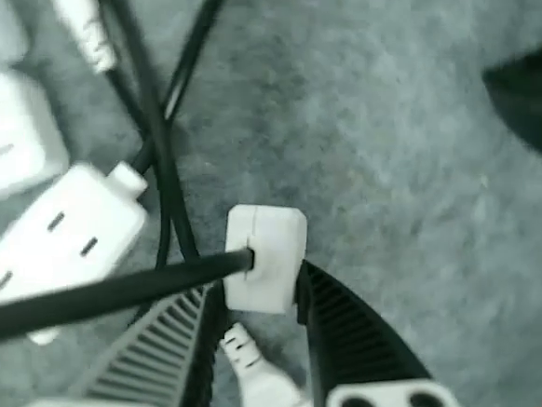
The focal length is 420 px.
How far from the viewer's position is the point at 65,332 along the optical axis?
0.407 feet

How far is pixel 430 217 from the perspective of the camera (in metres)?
0.123

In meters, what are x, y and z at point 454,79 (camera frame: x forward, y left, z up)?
(0.113, -0.049, 0.033)

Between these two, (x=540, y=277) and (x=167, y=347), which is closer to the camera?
(x=167, y=347)

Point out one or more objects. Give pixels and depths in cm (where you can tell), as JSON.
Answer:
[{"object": "small white two-prong plug", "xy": [251, 373], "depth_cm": 12.3}, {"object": "white block", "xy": [264, 241]}, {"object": "black cord", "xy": [90, 293]}]

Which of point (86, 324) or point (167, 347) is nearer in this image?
point (167, 347)

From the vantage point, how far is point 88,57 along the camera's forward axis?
10.7 cm

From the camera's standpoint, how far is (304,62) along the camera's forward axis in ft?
0.363

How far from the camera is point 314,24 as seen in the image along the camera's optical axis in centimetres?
10.9

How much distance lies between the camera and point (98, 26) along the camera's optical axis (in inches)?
4.04

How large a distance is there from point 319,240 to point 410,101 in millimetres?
46

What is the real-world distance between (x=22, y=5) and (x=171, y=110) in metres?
0.043

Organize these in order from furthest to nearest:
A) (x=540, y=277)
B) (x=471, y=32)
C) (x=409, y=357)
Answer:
(x=540, y=277) > (x=471, y=32) > (x=409, y=357)

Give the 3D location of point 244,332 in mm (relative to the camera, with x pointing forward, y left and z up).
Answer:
(125, 8, -38)

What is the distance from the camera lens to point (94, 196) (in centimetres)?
9.7

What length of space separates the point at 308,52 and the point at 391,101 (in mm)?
26

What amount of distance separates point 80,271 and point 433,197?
95 millimetres

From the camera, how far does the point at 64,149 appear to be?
0.364 ft
